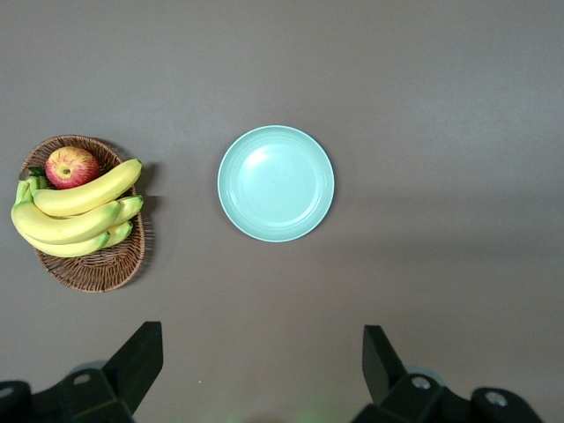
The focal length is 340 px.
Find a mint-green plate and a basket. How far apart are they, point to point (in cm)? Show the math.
Mint-green plate: at (275, 178), depth ≈ 60.1 cm
Basket: at (102, 270), depth ≈ 62.8 cm
Difference across the image ≈ 36.2 cm
Depth difference = 62.8 - 60.1 = 2.7 cm
Total distance = sqrt(difference across the image^2 + depth difference^2) = sqrt(36.2^2 + 2.7^2) = 36.3 cm
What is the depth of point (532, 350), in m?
0.65
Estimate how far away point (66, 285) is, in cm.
61.2
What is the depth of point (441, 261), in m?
0.62
